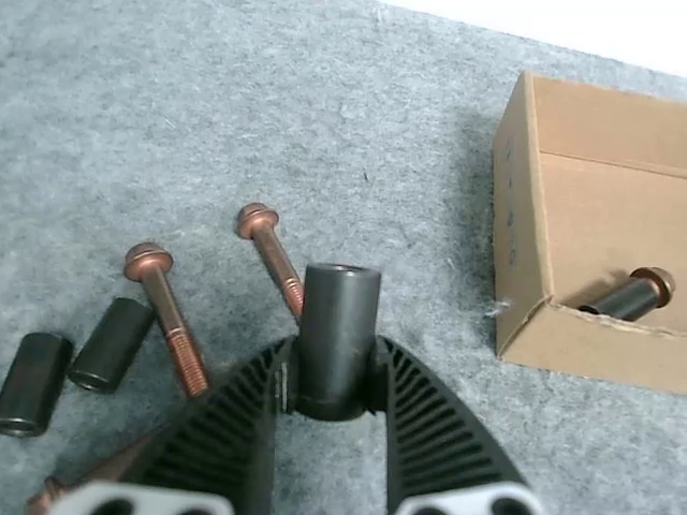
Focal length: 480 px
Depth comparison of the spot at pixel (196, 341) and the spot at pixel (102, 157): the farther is the spot at pixel (102, 157).
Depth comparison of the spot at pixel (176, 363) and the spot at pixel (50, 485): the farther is the spot at pixel (176, 363).
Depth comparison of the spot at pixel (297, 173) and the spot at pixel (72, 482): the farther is the spot at pixel (297, 173).
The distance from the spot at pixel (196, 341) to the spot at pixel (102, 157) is 0.13 metres.
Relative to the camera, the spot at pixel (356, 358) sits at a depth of 0.12 metres.
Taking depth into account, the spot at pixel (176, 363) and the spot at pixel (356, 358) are 0.10 metres apart.
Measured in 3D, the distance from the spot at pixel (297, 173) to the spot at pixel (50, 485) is 0.18 metres.
